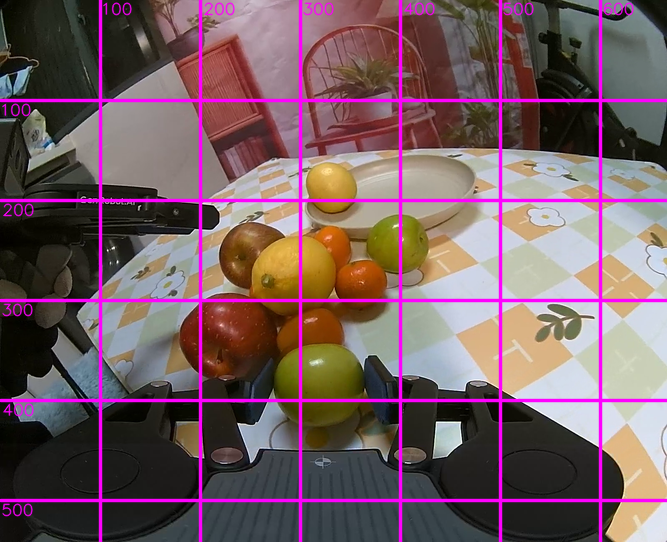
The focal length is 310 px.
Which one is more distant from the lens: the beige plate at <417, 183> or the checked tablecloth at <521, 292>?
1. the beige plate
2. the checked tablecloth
1
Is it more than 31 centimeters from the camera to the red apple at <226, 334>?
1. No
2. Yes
1
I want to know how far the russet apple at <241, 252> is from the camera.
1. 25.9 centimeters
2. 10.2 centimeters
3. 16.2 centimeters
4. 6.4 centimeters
1
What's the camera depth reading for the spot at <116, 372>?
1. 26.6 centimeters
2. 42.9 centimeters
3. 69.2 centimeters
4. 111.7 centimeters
1
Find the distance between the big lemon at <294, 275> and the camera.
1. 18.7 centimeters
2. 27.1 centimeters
1
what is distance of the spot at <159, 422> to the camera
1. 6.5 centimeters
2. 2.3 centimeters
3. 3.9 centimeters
1
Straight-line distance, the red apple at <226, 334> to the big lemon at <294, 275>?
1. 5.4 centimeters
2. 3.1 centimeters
1
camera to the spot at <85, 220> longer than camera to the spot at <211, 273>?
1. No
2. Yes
1
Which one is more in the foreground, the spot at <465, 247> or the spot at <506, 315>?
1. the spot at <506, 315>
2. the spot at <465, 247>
1
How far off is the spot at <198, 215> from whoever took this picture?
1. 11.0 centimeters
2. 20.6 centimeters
2
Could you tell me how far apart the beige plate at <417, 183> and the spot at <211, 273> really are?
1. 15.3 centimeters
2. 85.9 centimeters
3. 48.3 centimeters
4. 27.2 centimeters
4
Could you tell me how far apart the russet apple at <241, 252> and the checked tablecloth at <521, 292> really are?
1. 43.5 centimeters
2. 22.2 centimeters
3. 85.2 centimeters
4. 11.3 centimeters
2
